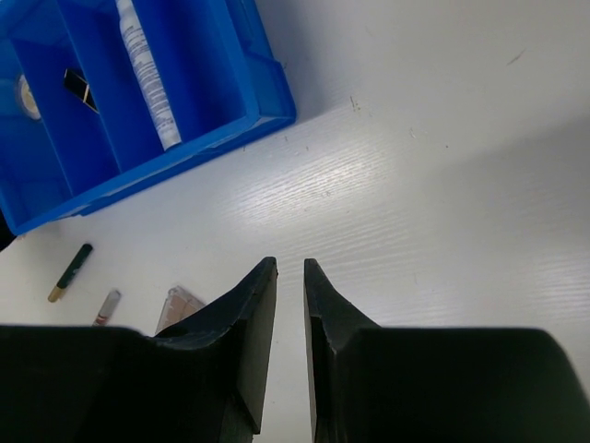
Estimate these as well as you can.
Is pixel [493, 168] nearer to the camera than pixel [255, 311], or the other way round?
Pixel [255, 311].
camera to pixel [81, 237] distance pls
48.5 cm.
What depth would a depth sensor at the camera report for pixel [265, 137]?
34.8 cm.
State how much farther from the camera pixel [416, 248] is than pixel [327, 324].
23.4 cm.
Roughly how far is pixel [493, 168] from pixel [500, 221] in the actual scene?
4.2 cm.
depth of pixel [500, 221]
28.5 cm.
